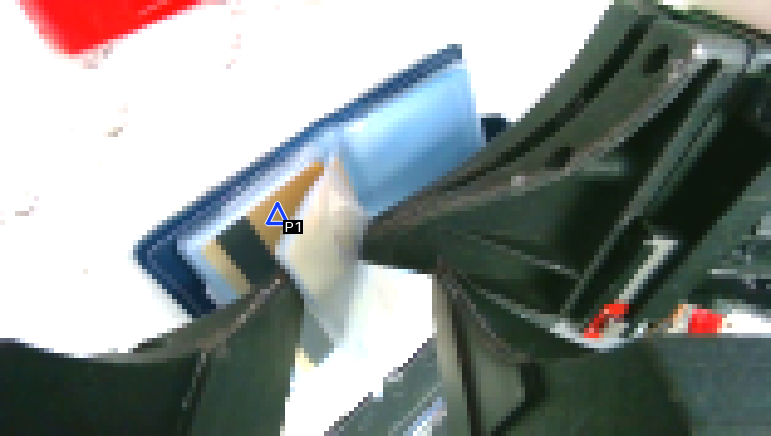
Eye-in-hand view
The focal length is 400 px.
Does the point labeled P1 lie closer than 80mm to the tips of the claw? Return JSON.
{"answer": true}
